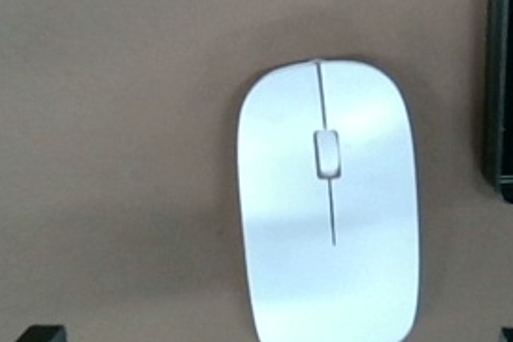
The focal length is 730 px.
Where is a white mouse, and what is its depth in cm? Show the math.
Pixel: (329, 205)
Opposite edges: (241, 218), (416, 204)
Span in pixels = √((416 - 241)² + (218 - 204)²) = 176 px
Real span ≈ 5.7 cm
Distance from the camera = focal length · real span / span in pixels = 730 · 5.7 / 176 = 23.6 cm
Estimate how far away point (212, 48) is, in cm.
23.7
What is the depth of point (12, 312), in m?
0.255
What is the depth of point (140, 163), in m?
0.245
